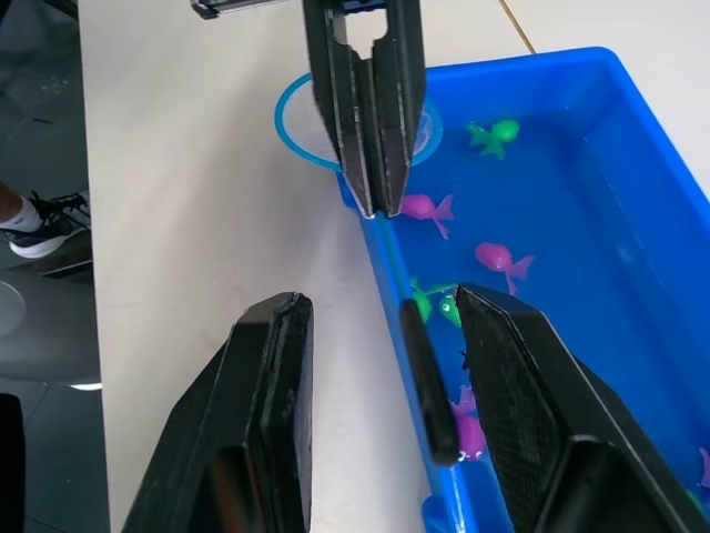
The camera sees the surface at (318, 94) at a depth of 13 centimetres.
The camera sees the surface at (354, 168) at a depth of 13 centimetres.
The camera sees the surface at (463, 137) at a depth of 33 centimetres.
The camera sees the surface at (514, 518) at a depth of 7 centimetres.
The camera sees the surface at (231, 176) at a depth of 33 centimetres.
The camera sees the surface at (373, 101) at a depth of 13 centimetres.
